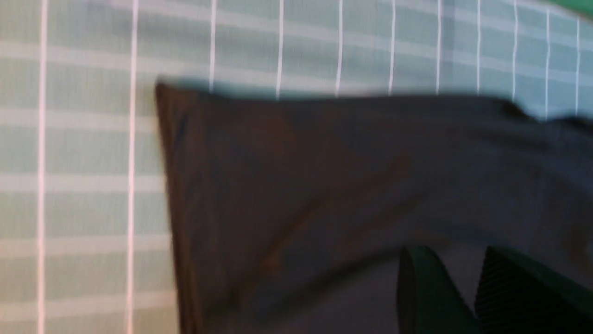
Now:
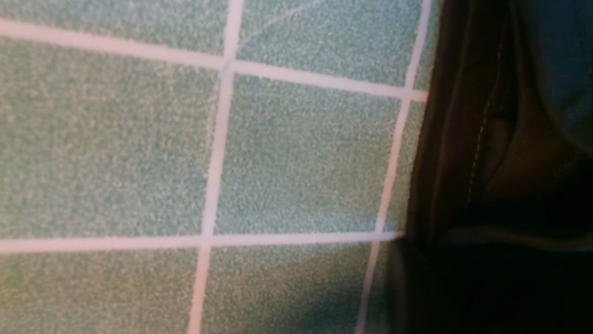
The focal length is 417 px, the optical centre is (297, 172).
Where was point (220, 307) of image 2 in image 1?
out of view
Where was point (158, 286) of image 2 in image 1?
out of view
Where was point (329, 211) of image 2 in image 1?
out of view
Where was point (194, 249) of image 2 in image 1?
out of view
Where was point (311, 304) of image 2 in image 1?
out of view
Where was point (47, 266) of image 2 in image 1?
out of view
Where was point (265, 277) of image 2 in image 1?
out of view
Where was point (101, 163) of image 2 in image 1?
out of view
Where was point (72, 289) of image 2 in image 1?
out of view
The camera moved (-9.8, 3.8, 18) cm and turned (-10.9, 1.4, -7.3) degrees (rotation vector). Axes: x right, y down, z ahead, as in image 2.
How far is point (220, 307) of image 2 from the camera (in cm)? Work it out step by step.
Same point in image 1: out of view, so can't triangulate
Depth by eye ≈ 10.0 cm
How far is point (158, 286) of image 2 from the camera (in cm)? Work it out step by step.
Same point in image 1: out of view, so can't triangulate
Depth by eye ≈ 9.2 cm
